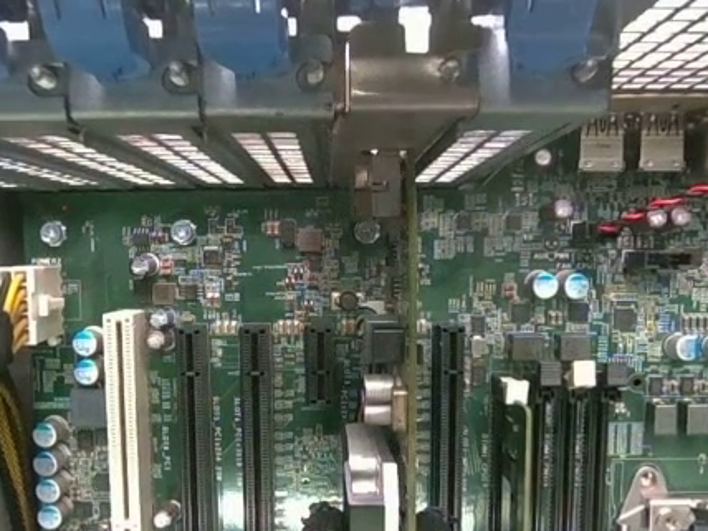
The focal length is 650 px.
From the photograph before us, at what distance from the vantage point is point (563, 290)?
0.204m

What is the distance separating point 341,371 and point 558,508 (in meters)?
0.084

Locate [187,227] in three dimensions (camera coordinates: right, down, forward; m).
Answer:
(-0.053, -0.012, 0.207)

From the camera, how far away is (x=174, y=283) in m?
0.207

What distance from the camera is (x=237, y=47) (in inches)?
3.56

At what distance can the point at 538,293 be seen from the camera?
0.202 m

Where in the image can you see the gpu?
(374, 490)

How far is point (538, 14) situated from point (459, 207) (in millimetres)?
123

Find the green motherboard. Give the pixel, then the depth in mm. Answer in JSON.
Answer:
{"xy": [225, 257], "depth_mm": 208}

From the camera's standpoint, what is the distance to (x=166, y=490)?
0.207 meters

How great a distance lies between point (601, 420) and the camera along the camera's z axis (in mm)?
208

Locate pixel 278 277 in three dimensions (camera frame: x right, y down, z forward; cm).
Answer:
(-2.4, 0.4, 20.8)

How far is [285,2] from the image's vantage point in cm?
9.2

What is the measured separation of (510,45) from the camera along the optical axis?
3.64 inches

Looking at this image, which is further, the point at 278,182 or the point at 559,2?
the point at 278,182

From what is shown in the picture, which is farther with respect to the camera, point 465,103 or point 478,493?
point 478,493

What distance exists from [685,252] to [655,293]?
0.052 feet

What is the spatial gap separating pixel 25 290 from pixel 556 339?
6.38 inches
